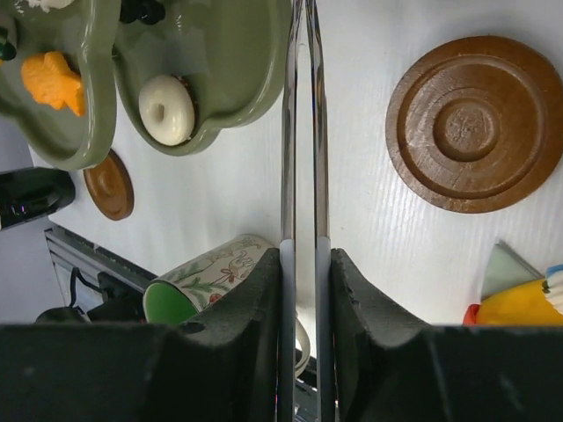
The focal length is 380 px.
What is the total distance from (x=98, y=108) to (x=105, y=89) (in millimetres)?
13

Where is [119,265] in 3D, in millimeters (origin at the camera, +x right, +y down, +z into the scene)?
(-263, 88, 639)

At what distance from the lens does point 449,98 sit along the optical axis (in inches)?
9.16

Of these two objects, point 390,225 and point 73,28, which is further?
point 390,225

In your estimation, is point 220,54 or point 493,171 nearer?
point 493,171

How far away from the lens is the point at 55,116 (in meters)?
0.30

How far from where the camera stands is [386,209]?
0.29 metres

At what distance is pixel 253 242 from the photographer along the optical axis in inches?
15.24

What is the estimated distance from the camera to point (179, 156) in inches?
17.39

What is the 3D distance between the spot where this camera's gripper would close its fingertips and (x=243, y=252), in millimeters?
227

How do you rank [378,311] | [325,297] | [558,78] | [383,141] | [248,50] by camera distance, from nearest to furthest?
[378,311]
[325,297]
[558,78]
[383,141]
[248,50]

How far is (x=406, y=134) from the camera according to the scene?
0.843 feet

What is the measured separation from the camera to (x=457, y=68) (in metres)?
0.22

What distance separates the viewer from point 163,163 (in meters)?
0.47

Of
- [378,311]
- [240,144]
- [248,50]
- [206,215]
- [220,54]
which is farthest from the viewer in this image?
[206,215]

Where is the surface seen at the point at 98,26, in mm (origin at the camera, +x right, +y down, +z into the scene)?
(-103, -104, 222)

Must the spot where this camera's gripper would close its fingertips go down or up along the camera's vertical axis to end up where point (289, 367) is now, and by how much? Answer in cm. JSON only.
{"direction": "down", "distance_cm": 2.8}

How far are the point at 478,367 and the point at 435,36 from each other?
0.25 metres

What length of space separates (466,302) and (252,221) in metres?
0.22

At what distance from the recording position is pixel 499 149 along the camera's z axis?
223 millimetres

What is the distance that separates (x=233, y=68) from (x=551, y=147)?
0.26 m

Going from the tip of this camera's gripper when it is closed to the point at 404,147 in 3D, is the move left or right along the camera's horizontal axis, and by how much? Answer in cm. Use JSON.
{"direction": "right", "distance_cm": 7.6}

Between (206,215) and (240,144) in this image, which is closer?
(240,144)

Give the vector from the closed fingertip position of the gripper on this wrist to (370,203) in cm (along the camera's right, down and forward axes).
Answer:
(6.2, -2.3, 15.3)

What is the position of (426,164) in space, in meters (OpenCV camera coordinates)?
(0.100, -0.032, 0.255)

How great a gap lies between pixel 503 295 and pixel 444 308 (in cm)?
5.2

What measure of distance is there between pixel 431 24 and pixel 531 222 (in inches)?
5.58
